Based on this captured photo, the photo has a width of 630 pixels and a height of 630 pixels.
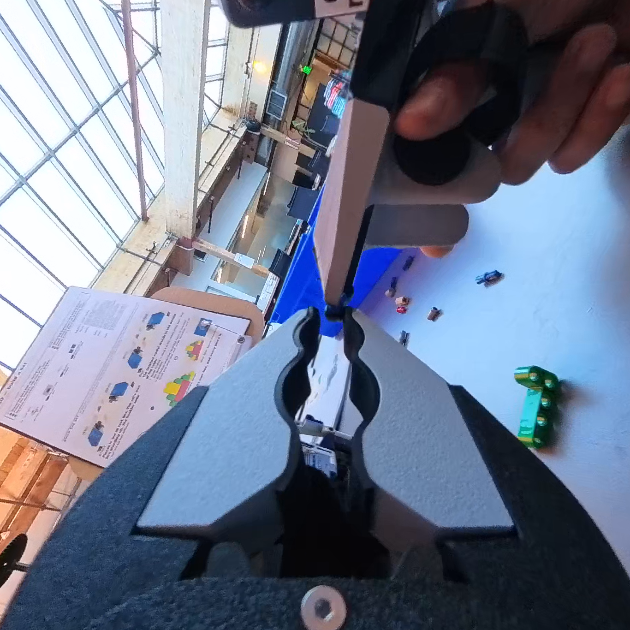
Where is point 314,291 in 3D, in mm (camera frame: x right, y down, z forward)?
(2, -28, 506)

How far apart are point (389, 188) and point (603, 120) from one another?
0.089 meters

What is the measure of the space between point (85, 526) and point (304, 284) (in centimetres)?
44.3

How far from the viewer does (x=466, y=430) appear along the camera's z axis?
7.9cm

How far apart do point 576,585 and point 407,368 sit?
0.058m

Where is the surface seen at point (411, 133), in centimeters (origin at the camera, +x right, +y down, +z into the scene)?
(3.2, -5.9, 12.8)

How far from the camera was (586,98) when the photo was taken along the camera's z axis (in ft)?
0.473

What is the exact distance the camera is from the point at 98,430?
585 mm

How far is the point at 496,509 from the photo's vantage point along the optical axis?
62 mm

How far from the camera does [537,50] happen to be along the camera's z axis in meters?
0.148

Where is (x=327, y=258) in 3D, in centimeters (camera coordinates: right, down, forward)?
(0.5, -1.9, 13.2)

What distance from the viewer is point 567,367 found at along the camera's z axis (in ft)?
0.472

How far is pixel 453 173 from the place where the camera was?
0.133 metres

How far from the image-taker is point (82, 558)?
0.187ft

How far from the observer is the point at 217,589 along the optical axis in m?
0.049

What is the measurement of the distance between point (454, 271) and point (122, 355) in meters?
0.577

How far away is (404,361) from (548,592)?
0.200 ft
